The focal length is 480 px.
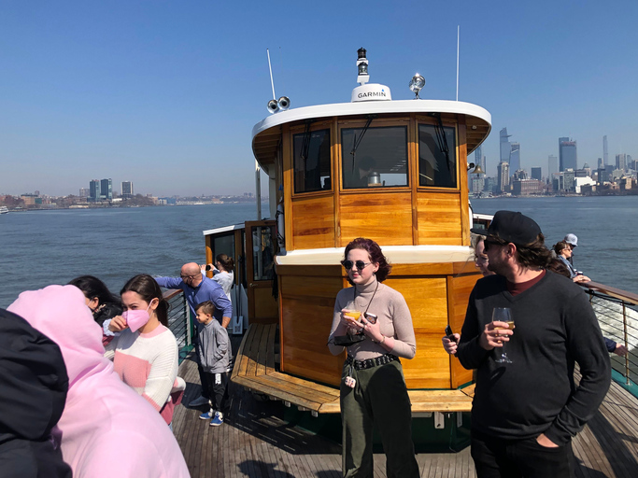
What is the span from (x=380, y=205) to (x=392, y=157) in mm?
521

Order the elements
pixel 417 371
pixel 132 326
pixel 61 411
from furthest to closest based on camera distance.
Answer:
1. pixel 417 371
2. pixel 132 326
3. pixel 61 411

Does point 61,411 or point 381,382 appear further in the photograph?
point 381,382

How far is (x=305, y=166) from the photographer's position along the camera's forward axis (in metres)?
5.25

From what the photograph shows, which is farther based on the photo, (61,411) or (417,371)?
(417,371)

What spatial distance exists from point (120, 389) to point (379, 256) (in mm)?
2095

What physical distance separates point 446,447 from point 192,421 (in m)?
2.73

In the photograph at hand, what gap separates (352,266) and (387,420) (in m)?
1.01

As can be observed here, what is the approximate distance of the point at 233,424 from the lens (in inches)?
206

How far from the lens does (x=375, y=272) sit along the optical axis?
3239mm

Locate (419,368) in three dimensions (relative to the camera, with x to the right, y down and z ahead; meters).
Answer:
(0.92, 1.18, 4.42)

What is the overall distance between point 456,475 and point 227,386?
248 centimetres

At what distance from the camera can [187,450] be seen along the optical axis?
4663 mm

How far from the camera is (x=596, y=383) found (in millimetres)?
2070

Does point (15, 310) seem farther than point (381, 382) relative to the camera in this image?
No

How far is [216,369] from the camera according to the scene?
16.7 ft

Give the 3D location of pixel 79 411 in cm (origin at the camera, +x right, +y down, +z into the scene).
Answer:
(-60, 44, 122)

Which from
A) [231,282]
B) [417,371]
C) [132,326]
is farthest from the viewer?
[231,282]

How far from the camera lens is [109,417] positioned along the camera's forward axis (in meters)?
1.22

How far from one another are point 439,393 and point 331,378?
100 centimetres

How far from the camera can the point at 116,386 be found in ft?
4.26

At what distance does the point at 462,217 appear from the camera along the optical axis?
517cm

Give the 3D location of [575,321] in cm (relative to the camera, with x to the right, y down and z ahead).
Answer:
(111, 36, 210)
